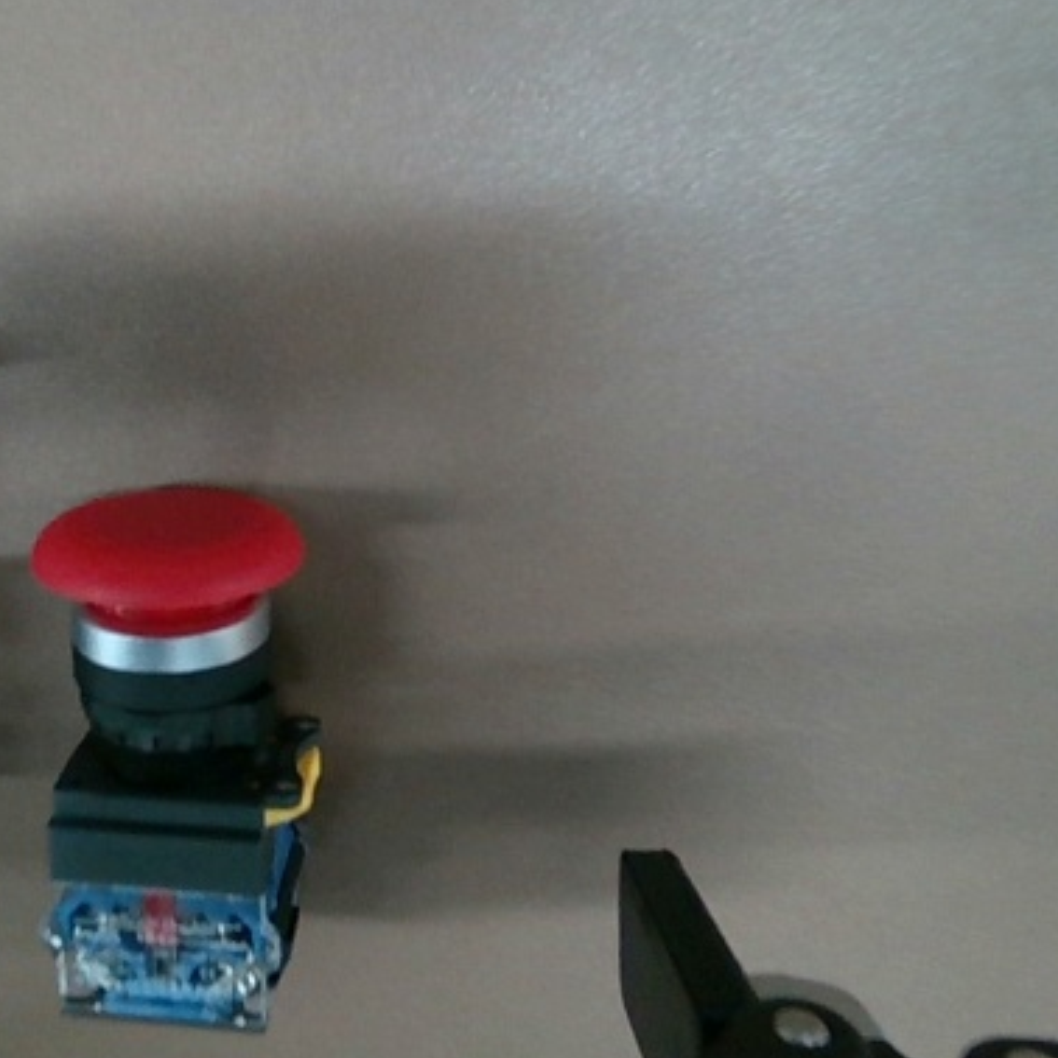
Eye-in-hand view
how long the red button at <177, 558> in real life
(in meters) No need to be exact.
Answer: 0.04 m
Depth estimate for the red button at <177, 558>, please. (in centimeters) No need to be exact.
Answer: 15 cm
